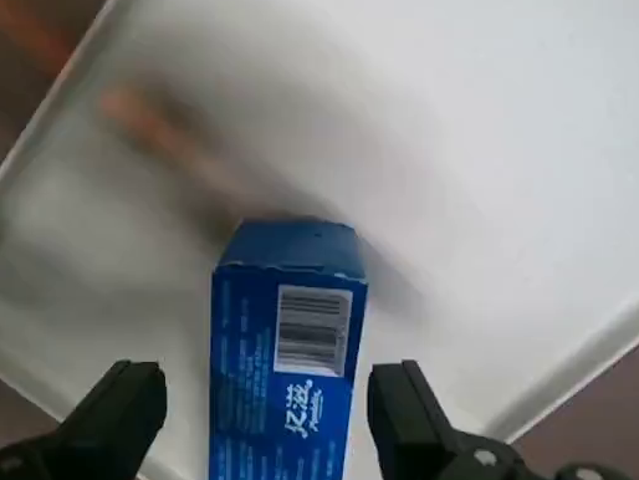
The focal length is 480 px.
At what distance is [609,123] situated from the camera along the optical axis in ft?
0.662

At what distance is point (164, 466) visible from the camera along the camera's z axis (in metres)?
0.267

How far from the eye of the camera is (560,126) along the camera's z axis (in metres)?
0.203

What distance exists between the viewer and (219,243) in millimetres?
225

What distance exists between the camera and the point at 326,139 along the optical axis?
8.20 inches

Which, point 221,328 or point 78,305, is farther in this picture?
point 78,305

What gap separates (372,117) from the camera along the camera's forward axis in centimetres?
20.5

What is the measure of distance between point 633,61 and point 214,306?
190 mm

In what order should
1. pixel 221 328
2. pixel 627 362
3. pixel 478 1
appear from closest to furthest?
pixel 221 328, pixel 478 1, pixel 627 362

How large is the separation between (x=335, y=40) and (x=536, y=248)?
0.127m

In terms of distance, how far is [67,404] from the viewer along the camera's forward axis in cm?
25.6

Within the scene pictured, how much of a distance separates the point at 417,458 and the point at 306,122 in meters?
0.143

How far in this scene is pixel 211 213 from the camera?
8.69 inches

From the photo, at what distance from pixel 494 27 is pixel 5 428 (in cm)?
32.0

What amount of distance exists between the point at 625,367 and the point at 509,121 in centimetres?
13.5

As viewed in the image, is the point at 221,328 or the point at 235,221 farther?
the point at 235,221

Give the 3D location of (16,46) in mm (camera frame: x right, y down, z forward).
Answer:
(-133, -85, 201)

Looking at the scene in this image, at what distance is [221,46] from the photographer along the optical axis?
0.648 feet

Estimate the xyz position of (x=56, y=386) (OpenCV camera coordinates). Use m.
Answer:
(-0.142, 0.079, 0.254)

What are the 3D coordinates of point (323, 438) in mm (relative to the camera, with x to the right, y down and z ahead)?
(1, 74, 181)

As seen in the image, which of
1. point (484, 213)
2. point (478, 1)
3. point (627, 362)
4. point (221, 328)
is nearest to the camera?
point (221, 328)

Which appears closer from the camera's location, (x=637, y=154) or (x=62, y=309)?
(x=637, y=154)

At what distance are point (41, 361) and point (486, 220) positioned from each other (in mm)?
236
